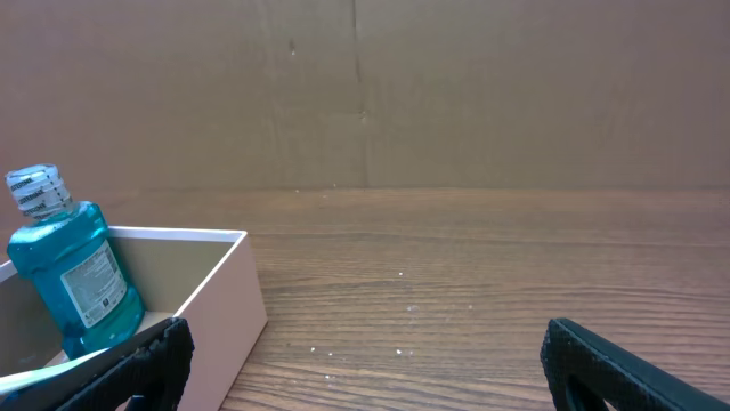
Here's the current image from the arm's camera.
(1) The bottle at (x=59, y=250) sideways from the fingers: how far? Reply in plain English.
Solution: The lateral move that lines the hand up with the bottle at (x=59, y=250) is 236 millimeters left.
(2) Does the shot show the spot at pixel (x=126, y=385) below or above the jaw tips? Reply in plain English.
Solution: In the shot, the spot at pixel (x=126, y=385) is below the jaw tips.
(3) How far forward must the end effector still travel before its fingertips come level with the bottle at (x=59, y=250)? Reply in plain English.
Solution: Along the gripper's pointing direction, the bottle at (x=59, y=250) lies ahead of the fingertips by 171 millimeters.
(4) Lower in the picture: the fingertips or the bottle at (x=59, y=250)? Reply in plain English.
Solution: The fingertips are lower in the picture.
